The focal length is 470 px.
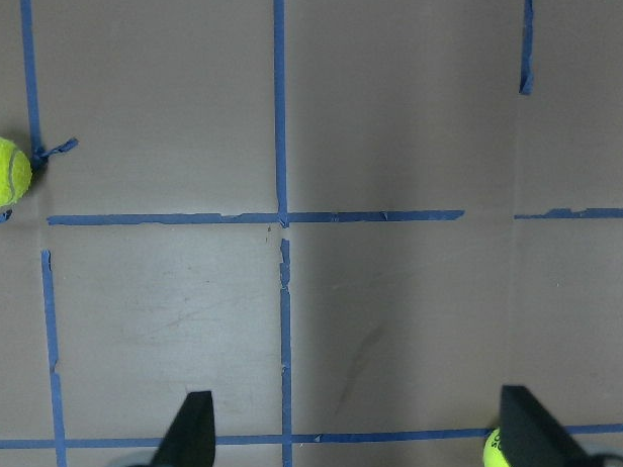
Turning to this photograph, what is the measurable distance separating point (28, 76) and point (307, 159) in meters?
0.283

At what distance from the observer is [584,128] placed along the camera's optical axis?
1.552ft

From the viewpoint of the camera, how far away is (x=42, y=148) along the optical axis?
0.468 m

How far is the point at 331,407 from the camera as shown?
1.662 ft

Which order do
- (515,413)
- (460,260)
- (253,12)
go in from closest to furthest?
(515,413) < (253,12) < (460,260)

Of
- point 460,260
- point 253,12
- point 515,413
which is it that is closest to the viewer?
point 515,413

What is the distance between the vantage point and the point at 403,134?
0.471 metres

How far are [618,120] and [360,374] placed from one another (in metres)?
0.373

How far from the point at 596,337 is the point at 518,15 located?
1.133 feet

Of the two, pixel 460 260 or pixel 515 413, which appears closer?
pixel 515 413

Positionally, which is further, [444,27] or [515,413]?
[444,27]

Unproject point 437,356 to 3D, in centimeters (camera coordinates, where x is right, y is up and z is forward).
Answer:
(13.5, -13.2, 50.1)

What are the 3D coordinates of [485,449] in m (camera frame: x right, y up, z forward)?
(0.182, -0.226, 0.488)

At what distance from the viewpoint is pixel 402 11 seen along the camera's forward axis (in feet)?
1.497

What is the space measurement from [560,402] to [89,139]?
1.863 ft

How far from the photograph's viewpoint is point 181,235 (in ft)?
1.578

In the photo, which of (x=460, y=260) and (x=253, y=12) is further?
(x=460, y=260)

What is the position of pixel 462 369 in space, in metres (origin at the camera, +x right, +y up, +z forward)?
(0.163, -0.146, 0.503)

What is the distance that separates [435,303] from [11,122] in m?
0.465

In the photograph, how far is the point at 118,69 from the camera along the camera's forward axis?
1.506 ft

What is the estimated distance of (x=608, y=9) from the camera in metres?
0.458

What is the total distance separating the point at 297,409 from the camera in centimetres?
50.6

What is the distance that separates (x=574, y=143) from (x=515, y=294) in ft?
0.548
